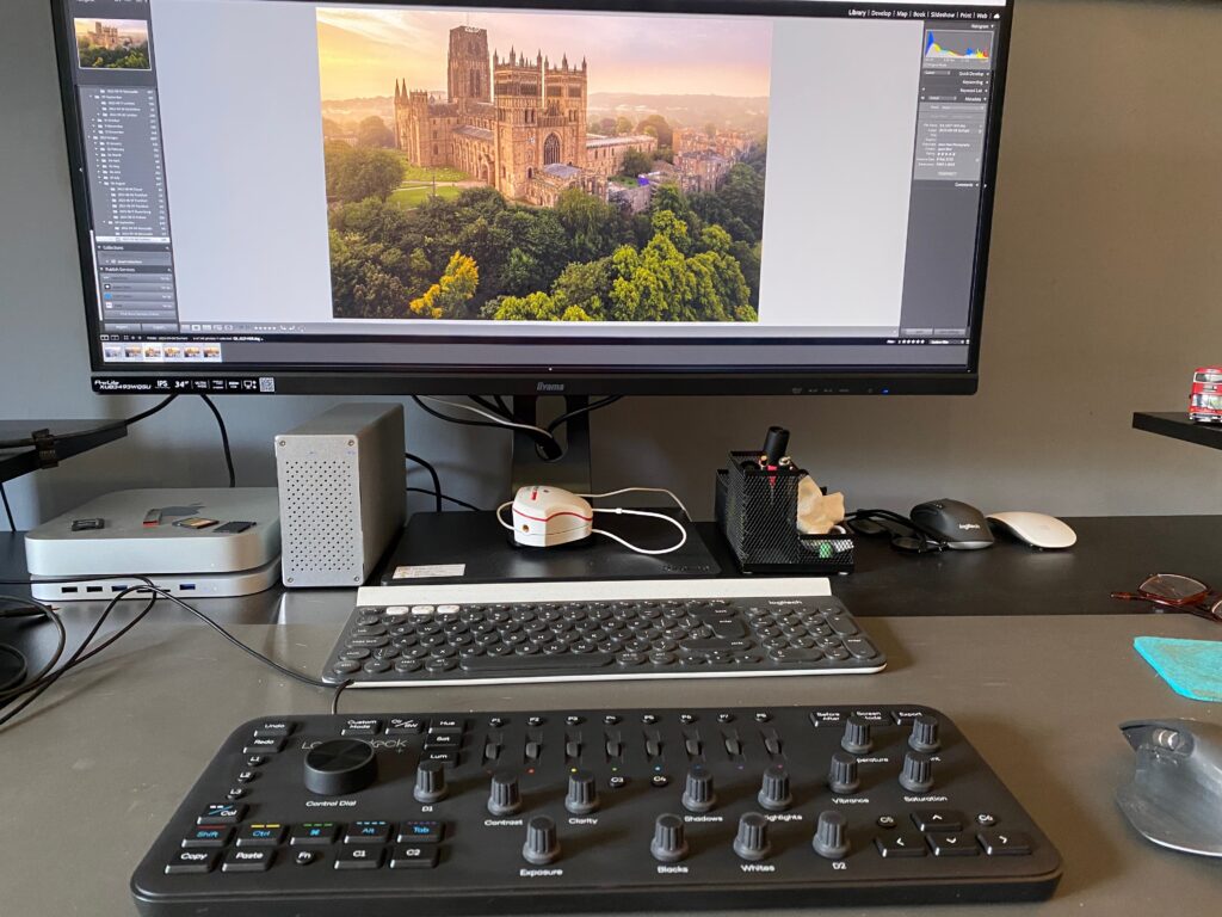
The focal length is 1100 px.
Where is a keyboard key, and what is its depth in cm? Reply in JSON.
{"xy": [536, 663], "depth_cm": 75.2}
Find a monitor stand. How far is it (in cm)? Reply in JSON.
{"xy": [568, 561], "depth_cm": 91.6}
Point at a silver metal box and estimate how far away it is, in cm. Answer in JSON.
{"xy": [341, 493], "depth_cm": 88.9}
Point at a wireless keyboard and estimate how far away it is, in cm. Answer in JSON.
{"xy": [602, 633], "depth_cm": 79.2}
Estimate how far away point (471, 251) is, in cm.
93.1
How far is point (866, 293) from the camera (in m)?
0.963
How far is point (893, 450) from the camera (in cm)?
119.9
